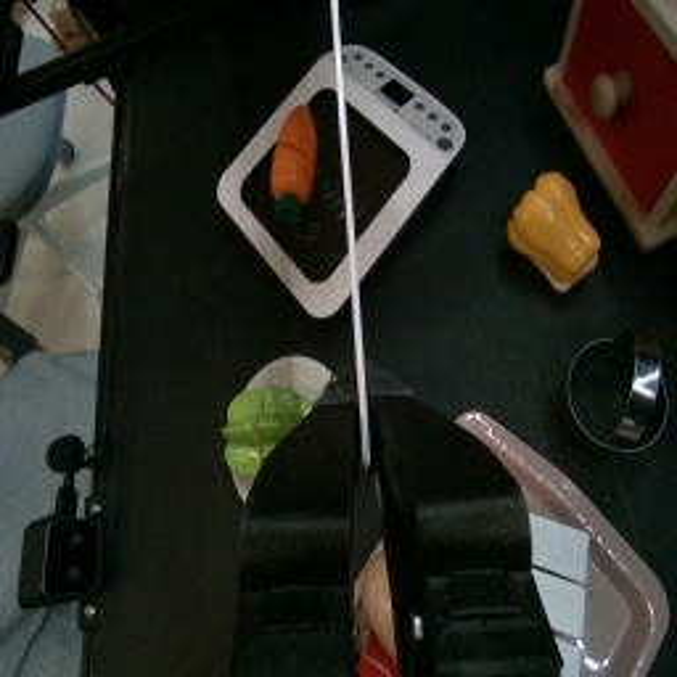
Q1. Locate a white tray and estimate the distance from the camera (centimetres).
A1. (400, 101), 33.4 cm

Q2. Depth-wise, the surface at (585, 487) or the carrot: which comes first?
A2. The surface at (585, 487), by the look of it.

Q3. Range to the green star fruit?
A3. Around 27.8 cm.

